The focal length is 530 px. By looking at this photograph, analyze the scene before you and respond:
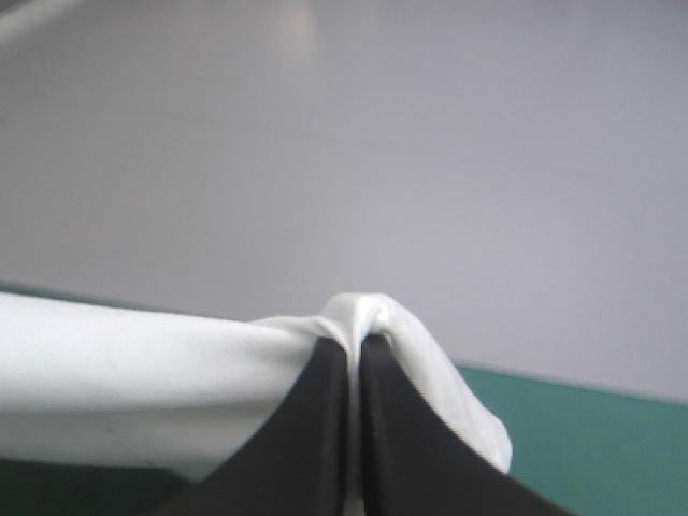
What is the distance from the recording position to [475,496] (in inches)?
2.46

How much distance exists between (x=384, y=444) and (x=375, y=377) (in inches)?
0.80

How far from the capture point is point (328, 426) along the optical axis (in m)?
0.08

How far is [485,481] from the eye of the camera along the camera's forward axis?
0.218 feet

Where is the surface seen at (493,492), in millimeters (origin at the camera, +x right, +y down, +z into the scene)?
(18, 31, 63)

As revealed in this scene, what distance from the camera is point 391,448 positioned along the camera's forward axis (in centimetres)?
7.5

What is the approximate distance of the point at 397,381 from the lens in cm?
9.5

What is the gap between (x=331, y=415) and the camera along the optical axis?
0.09 meters

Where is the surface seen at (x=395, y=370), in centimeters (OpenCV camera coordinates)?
(1.0, 2.6, 10.0)

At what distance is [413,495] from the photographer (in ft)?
0.21

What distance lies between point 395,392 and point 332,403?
11mm

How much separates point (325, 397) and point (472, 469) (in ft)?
0.09

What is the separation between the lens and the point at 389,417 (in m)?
0.08
